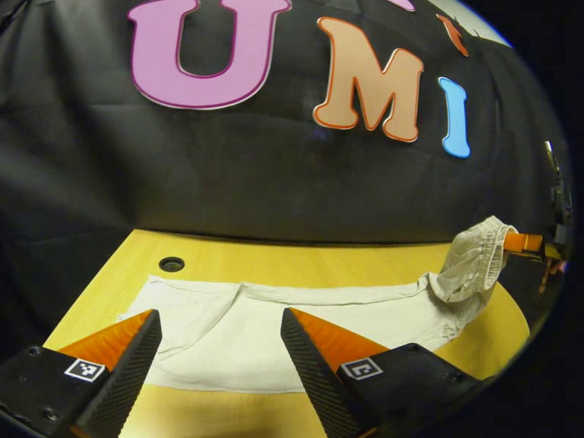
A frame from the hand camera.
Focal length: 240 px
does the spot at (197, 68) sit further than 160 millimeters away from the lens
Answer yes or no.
Yes.

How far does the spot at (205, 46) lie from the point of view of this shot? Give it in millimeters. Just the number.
308

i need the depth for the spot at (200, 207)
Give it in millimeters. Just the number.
503

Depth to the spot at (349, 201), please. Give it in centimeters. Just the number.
57.7

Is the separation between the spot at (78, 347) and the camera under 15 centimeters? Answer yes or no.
Yes.

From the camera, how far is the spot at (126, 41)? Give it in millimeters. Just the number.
251

